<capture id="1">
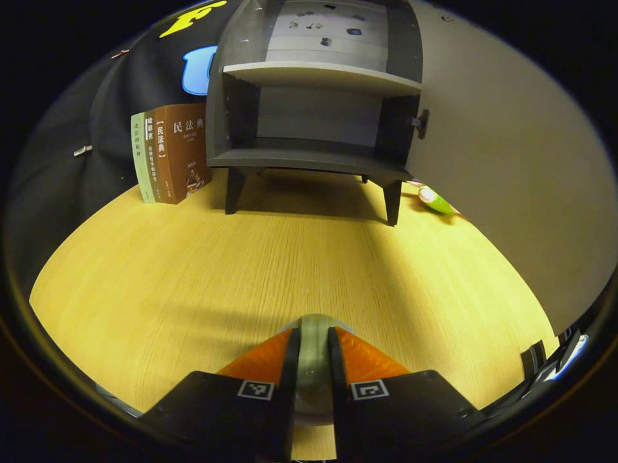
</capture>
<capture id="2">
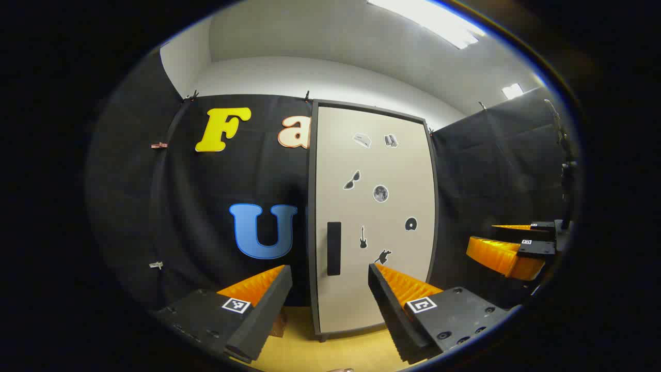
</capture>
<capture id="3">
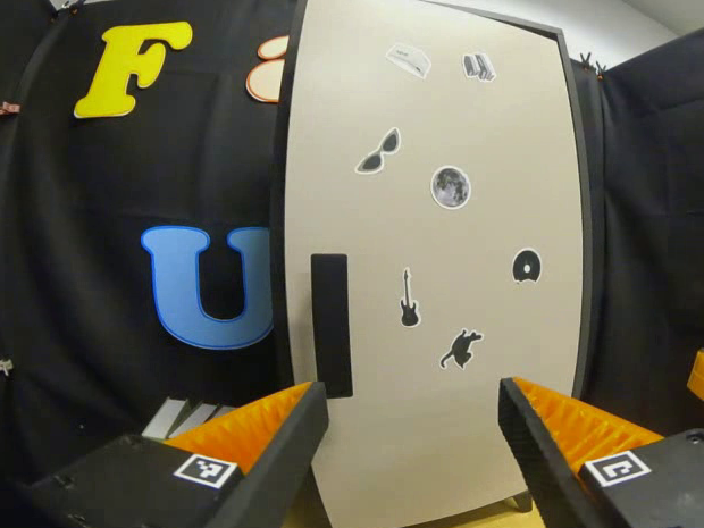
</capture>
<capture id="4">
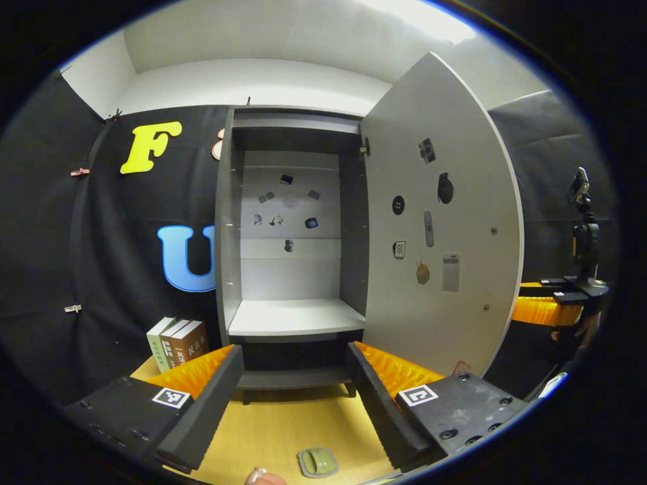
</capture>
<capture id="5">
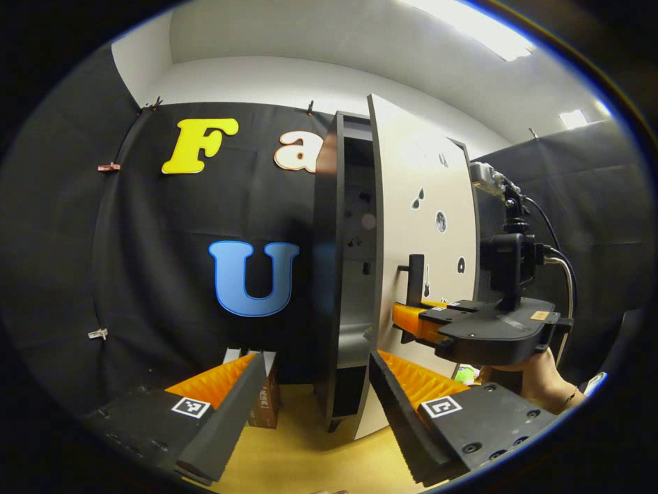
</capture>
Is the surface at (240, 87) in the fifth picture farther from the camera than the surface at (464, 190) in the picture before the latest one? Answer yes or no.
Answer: yes
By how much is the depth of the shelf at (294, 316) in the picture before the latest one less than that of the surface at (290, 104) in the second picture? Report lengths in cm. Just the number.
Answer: 30
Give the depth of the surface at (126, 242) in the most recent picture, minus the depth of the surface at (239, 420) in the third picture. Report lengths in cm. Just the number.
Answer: 46
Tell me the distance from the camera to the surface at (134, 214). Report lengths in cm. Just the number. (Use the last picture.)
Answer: 59
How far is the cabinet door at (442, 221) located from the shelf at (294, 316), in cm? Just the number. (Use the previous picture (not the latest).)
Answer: 46
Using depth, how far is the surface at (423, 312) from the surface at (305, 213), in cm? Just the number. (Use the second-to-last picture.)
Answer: 57
